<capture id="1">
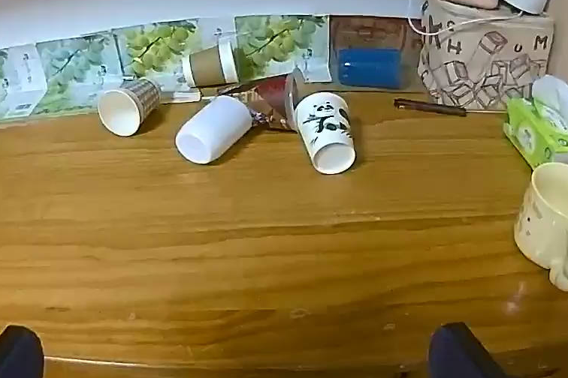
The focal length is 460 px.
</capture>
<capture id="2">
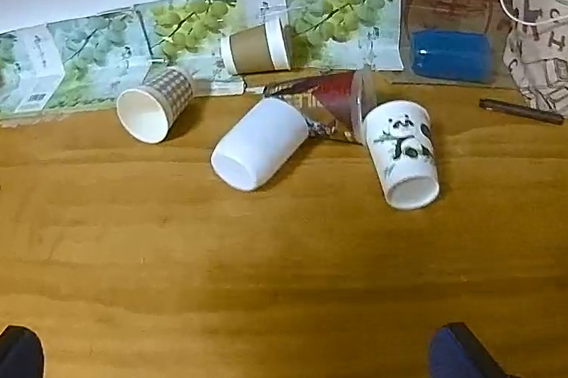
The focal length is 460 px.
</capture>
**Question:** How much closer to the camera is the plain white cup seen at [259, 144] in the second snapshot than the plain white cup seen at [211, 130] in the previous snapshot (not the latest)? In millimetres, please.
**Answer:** 119 millimetres

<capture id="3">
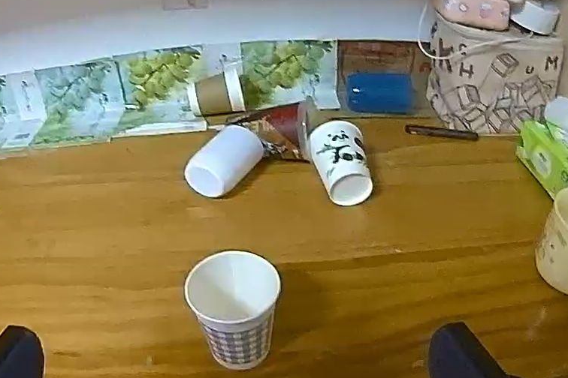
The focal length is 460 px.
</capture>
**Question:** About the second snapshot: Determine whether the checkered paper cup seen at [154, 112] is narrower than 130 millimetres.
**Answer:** Yep

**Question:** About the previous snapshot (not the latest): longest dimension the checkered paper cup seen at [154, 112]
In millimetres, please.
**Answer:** Approximately 96 millimetres

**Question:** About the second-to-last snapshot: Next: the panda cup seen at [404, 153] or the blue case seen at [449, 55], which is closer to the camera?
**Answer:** The panda cup

